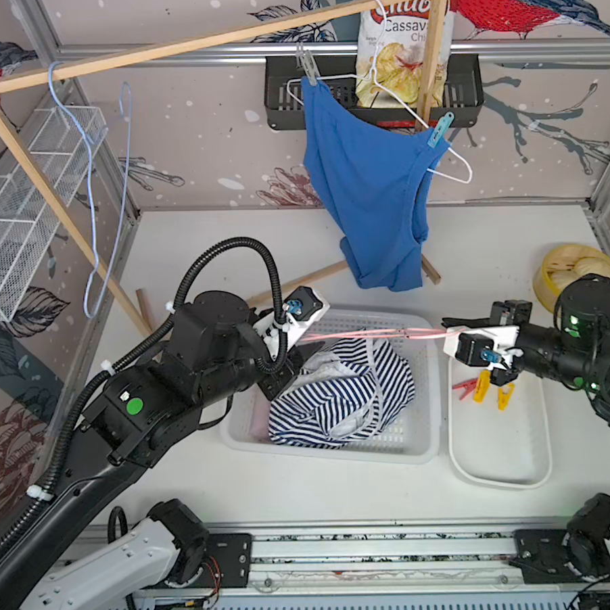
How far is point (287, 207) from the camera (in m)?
1.26
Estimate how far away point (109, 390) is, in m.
0.46
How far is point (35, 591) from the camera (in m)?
0.42
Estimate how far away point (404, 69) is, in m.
0.89
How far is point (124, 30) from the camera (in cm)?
92.4
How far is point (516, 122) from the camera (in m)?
1.15
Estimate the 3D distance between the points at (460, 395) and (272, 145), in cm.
68.9
